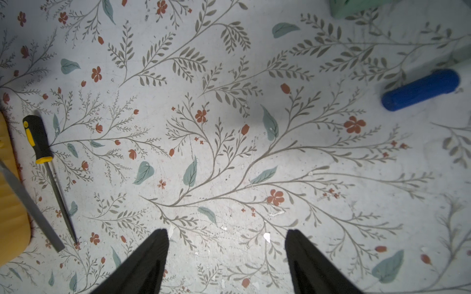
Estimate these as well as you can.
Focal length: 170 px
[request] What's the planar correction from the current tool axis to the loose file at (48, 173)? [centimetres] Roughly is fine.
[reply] Left by 25 cm, down by 5 cm.
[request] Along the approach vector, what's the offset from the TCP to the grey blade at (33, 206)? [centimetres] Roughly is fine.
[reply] 12 cm.
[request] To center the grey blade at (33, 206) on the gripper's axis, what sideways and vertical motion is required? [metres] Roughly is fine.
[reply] Left by 0.29 m, down by 0.10 m.
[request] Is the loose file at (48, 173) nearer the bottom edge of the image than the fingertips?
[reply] No.
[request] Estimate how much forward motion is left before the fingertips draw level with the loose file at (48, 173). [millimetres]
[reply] 124 mm.
